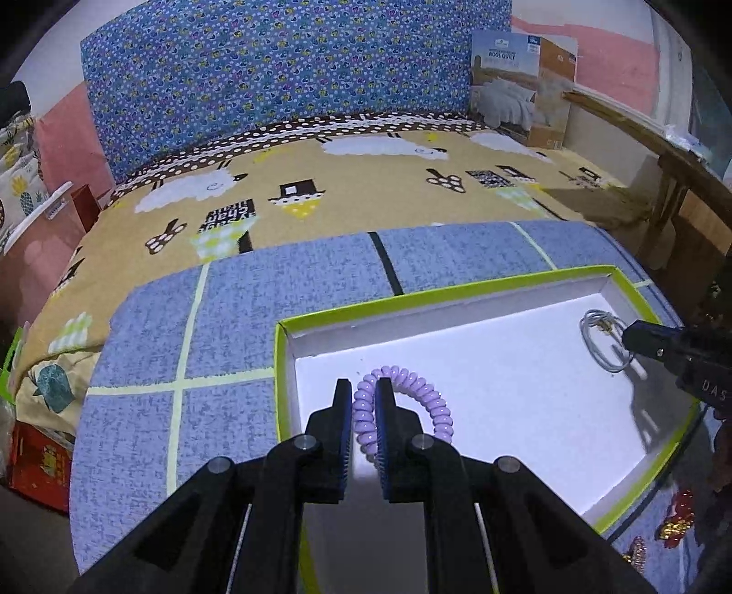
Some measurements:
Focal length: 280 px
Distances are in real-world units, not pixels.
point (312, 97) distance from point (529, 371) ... 46.8 inches
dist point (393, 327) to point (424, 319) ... 0.8 inches
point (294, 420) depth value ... 5.0 inches
